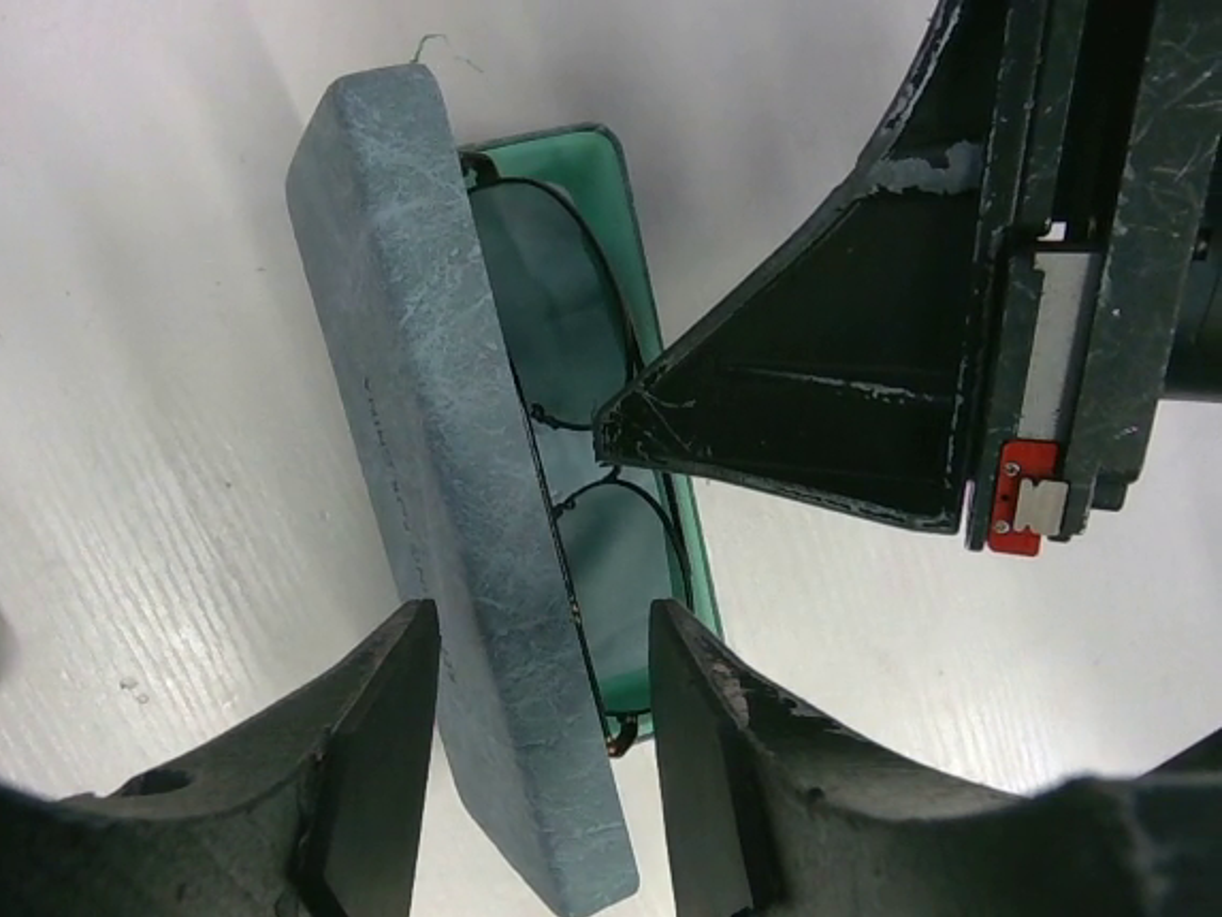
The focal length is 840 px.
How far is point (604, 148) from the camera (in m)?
0.198
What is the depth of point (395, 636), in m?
0.120
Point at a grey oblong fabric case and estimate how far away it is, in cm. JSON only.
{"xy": [384, 235], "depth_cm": 13.2}
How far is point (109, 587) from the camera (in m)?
0.208
